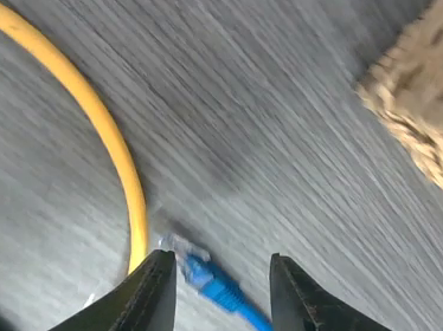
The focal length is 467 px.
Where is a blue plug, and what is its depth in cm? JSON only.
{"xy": [217, 291], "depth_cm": 18.2}
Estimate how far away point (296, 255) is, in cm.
19.2
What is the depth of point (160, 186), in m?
0.16
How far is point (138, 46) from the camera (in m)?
0.14
